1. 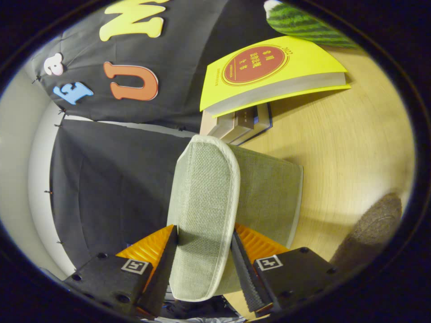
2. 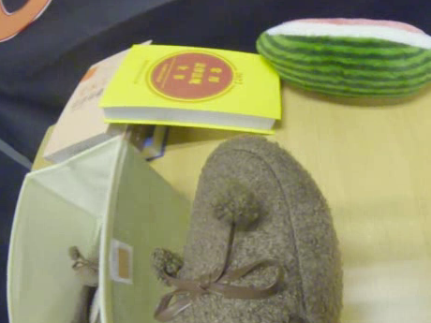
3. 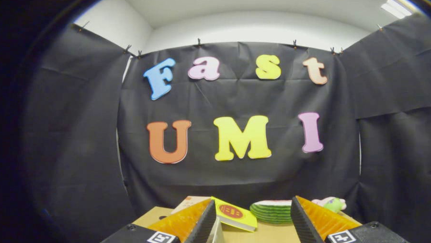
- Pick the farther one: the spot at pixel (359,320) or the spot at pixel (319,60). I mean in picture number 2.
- the spot at pixel (319,60)
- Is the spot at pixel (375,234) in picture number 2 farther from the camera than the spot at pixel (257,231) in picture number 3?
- no
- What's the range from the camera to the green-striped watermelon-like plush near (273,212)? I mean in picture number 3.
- 20.2in
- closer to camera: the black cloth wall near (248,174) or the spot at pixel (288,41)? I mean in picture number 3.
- the black cloth wall near (248,174)
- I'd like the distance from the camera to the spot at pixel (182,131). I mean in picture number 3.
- 40.8in
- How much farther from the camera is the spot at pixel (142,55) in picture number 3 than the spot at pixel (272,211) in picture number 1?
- 43.9in
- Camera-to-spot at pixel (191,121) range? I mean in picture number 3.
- 40.9in
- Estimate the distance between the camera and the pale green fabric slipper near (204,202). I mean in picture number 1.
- 4.3in
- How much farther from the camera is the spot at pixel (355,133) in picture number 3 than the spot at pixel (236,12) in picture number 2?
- 5.8in
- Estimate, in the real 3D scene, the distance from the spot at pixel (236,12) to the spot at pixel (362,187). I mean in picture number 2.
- 19.6in
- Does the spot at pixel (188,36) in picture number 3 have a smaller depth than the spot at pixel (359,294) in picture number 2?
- no
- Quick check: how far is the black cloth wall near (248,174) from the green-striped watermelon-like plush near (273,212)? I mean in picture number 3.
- 13.9in
